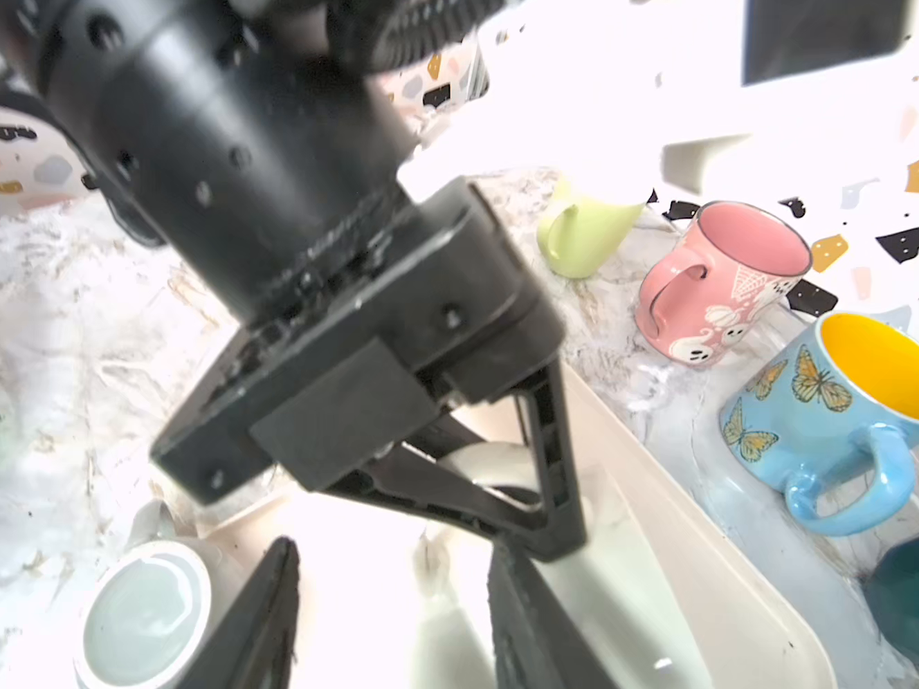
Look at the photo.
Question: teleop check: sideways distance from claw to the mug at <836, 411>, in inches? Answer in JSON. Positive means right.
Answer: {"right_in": 11.4}

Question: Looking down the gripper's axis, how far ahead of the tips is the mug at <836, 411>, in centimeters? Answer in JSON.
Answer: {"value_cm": 17.2}

